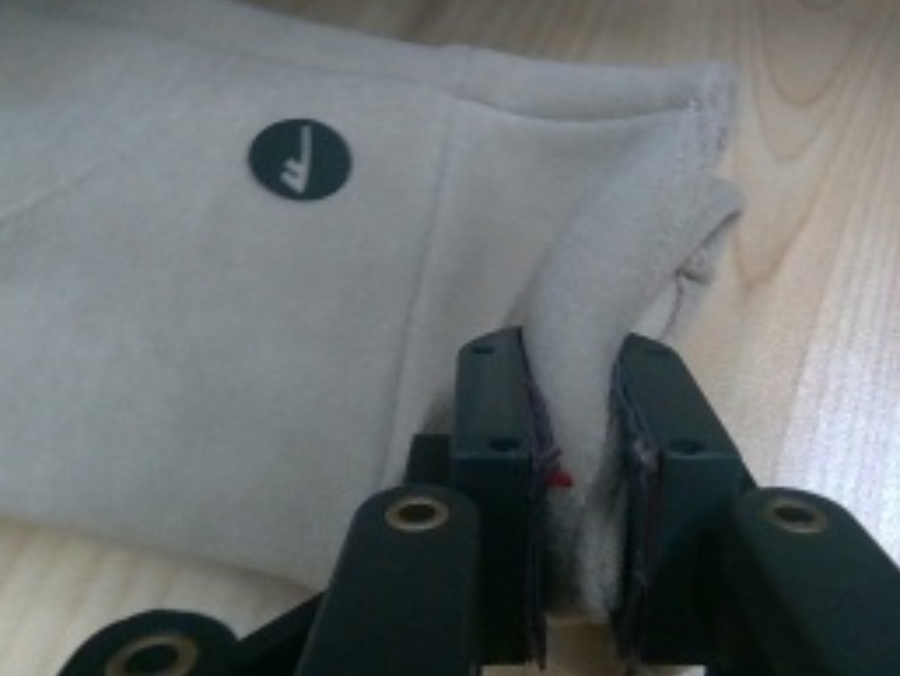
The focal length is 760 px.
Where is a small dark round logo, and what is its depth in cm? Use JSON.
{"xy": [302, 152], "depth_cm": 14.5}
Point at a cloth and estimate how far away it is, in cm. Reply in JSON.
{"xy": [106, 338], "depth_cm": 12.4}
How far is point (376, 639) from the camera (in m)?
0.056
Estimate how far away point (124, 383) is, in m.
0.120
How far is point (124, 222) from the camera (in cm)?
13.4
